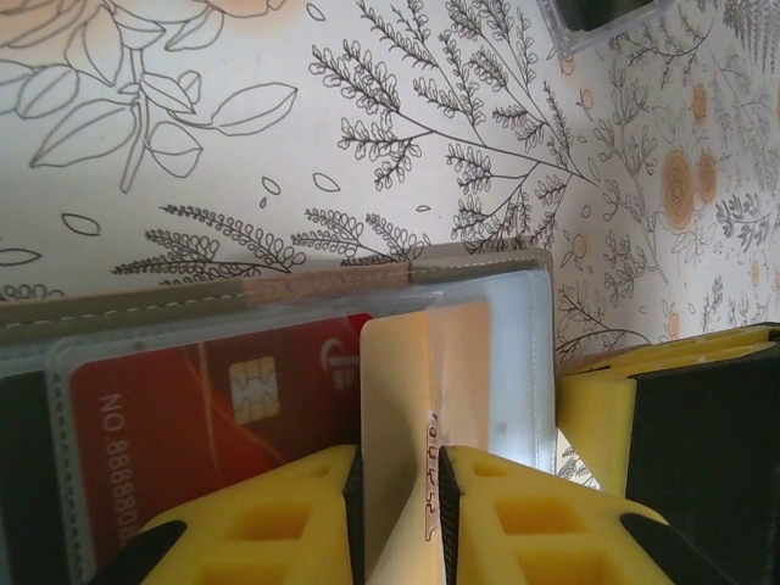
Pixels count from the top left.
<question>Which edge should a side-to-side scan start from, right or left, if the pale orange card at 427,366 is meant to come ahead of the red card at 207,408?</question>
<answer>right</answer>
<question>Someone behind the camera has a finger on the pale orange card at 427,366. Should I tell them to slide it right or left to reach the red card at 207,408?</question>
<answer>left</answer>
